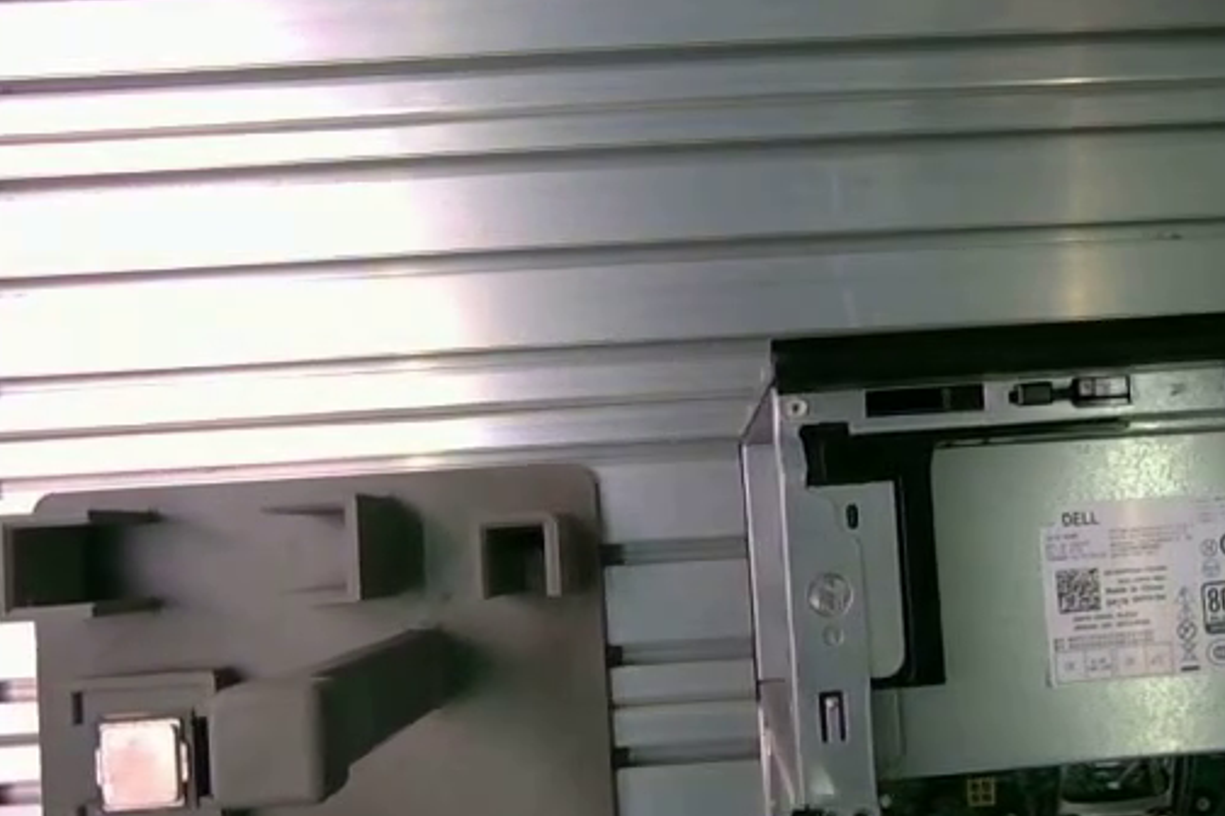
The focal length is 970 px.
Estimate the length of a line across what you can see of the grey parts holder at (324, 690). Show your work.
Physical span ≈ 21.9 cm
Opposite edges: (45, 769), (608, 732)
Apparent span = √((608 - 45)² + (769 - 732)²) = 564 px
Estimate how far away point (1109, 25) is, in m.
0.39
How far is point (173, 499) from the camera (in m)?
0.38
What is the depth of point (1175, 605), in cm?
22.7
